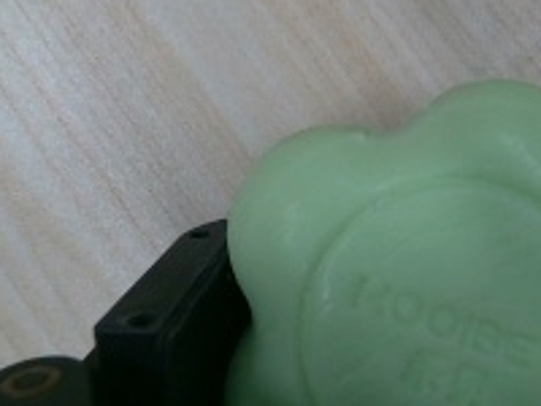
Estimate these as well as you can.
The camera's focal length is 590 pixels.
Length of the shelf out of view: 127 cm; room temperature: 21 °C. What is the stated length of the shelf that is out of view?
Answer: 127 cm
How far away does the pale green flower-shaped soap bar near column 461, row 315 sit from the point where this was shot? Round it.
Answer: approximately 2 inches
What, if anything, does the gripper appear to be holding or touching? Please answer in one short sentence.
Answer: The black gripper part appears to be against a pale green object with a scalloped edge.
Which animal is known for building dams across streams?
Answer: The beaver
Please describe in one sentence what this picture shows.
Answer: A pale green, scalloped object with raised or impressed lettering is seen up close beside a black mechanical part, with a light wood-grain surface behind them.
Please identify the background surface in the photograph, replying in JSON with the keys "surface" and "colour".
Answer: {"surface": "wood-grain", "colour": "light beige"}
